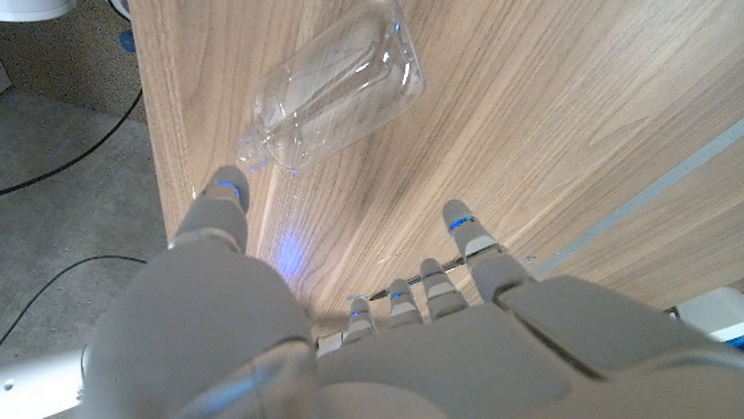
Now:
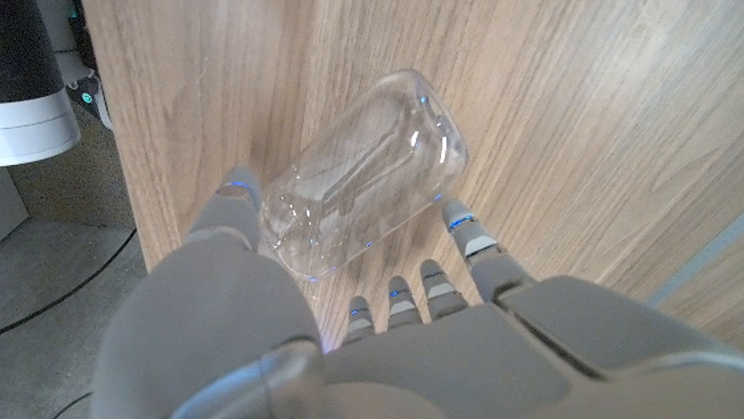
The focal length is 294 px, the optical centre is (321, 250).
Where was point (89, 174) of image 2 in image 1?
[76, 47]
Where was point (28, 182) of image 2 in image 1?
[8, 45]
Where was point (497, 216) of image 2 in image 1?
[457, 148]
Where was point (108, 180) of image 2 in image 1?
[97, 57]
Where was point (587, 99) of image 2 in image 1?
[546, 50]
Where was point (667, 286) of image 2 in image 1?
[587, 234]
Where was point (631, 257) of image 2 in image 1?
[562, 204]
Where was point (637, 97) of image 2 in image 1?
[588, 57]
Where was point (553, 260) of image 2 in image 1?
[498, 195]
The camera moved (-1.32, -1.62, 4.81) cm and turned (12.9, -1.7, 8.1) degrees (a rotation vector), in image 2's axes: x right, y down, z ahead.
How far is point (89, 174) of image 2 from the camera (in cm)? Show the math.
Same point in image 1: (76, 47)
Lens distortion: small, but non-square pixels can throw off triangulation
Depth by eye: about 104.1 cm
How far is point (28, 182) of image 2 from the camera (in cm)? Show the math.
Same point in image 1: (8, 45)
Lens distortion: small, but non-square pixels can throw off triangulation
Depth by eye: about 105.0 cm
